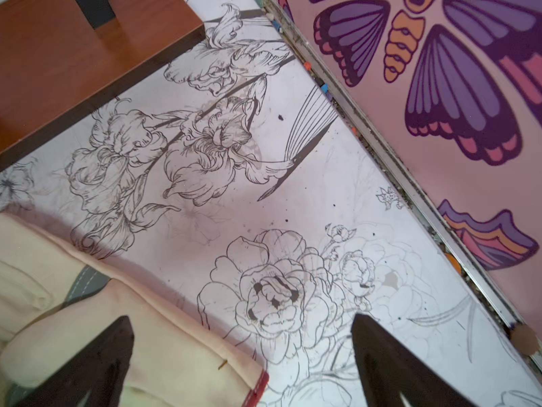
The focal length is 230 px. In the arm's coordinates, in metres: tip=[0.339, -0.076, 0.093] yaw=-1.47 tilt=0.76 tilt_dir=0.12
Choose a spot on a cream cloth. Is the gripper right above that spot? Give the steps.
Cream cloth: at (29, 282)
Spot straight below the gripper: (245, 304)
Offset right in the picture ≈ -0.157 m
Offset up in the picture ≈ 0.013 m
Picture right, in the arm's axes = (cos(yaw), sin(yaw)) = (cos(-1.47), sin(-1.47)) = (0.101, -0.995)
Picture up, in the arm's axes = (-sin(yaw), cos(yaw)) = (0.995, 0.101)
Move = offset right × picture right + offset up × picture up = -0.157 × (0.101, -0.995) + 0.013 × (0.995, 0.101) = (-0.003, 0.158) m
New position = tip + move = (0.339, -0.076) + (-0.003, 0.158) = (0.336, 0.082) m
Length of the move = √((-0.003)² + 0.158²) = 0.158 m
Lined up (within 0.02 m)? 0.158 ≥ 0.02, so no
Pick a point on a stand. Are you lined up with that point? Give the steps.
Stand: at (29, 70)
Spot straight below the gripper: (245, 304)
Offset right in the picture ≈ -0.207 m
Offset up in the picture ≈ 0.189 m
Picture right, in the arm's axes = (cos(yaw), sin(yaw)) = (cos(-1.47), sin(-1.47)) = (0.101, -0.995)
Picture up, in the arm's axes = (-sin(yaw), cos(yaw)) = (0.995, 0.101)
Move = offset right × picture right + offset up × picture up = -0.207 × (0.101, -0.995) + 0.189 × (0.995, 0.101) = (0.167, 0.225) m
New position = tip + move = (0.339, -0.076) + (0.167, 0.225) = (0.506, 0.149) m
Length of the move = √(0.167² + 0.225²) = 0.280 m
Lined up (within 0.02 m)? 0.280 ≥ 0.02, so no
